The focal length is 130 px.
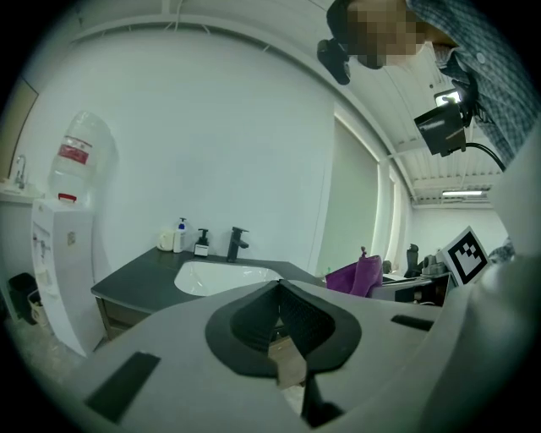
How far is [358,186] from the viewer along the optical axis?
1.553 metres

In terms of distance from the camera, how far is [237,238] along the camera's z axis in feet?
2.088

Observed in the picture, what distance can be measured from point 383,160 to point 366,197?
127.1 centimetres

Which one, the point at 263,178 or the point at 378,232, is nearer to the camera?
the point at 263,178

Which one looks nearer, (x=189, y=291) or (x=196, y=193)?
(x=189, y=291)

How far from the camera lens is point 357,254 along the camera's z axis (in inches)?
63.15

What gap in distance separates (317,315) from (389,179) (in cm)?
318.4

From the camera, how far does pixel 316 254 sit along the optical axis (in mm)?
1008

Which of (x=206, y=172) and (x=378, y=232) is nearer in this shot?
(x=206, y=172)

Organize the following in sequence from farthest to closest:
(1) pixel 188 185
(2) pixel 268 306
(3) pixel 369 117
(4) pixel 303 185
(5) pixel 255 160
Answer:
(3) pixel 369 117, (4) pixel 303 185, (5) pixel 255 160, (1) pixel 188 185, (2) pixel 268 306

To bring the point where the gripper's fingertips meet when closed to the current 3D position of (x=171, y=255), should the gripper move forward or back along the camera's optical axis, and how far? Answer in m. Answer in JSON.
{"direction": "forward", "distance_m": 0.378}

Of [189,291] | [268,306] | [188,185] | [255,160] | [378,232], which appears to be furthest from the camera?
[378,232]

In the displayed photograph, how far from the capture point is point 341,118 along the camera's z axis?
1.402 meters

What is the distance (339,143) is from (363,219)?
1.111 metres

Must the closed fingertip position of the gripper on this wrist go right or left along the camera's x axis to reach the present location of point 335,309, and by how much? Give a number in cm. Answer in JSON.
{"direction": "right", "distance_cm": 2.7}

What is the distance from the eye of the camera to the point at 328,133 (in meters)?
1.062

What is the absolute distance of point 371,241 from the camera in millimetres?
1830

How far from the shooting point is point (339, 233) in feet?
4.423

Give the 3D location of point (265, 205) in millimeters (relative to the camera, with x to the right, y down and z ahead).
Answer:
(-53, -73, 792)

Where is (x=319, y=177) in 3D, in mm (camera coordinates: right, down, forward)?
(386, -330, 1002)

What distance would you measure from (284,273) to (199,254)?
447mm

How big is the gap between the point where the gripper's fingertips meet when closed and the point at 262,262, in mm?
686

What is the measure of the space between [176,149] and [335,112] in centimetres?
187.6

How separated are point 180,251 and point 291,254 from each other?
0.695 metres

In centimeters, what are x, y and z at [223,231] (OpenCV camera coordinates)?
(-27.9, 8.1, 68.5)

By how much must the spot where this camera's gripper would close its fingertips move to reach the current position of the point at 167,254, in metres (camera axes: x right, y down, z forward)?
(-0.508, 0.124, 0.382)

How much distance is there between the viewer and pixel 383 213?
201.0cm
